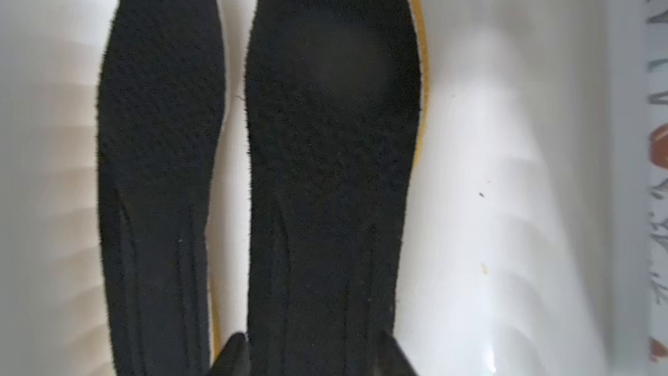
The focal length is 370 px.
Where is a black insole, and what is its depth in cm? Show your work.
Location: (333, 59)
Opposite edges: (252, 187), (407, 189)
Apparent size = sqrt((407 - 252)^2 + (189 - 187)^2) = 155 px
True size: about 6.5 cm
Depth = focal length * true size / apparent size = 370 * 6.5 / 155 = 15.5 cm
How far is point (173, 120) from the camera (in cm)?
17.5
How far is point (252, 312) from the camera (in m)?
0.17
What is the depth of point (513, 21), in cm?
14.3
